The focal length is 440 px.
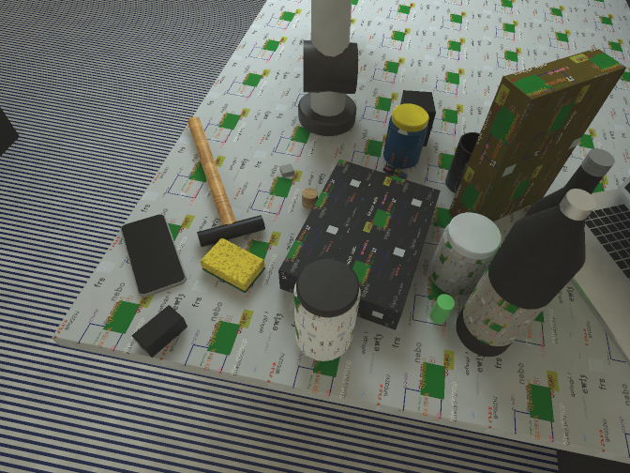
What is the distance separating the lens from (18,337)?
1529mm

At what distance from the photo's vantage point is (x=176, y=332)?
661 mm

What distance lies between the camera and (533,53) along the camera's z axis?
117.6cm

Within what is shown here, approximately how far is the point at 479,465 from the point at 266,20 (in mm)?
1429

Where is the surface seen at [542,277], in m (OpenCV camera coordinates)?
(0.254, 0.046, 0.473)

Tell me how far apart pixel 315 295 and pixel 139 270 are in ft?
1.099

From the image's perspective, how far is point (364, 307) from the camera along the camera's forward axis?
0.659m

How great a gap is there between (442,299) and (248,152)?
0.491m

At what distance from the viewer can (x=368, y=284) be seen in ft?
2.166

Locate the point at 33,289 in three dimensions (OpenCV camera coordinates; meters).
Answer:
(-0.981, 0.186, 1.636)

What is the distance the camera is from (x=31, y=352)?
149.8cm

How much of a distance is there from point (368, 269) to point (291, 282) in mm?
122

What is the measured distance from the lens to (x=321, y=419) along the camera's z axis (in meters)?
1.372

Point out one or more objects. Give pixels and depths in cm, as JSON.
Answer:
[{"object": "block", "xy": [159, 330], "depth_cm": 63.9}, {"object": "jar", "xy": [405, 135], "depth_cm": 81.6}, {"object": "box", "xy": [533, 132], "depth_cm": 62.6}, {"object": "cylinder", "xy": [442, 309], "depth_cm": 64.8}]

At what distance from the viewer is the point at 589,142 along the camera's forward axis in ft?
3.144
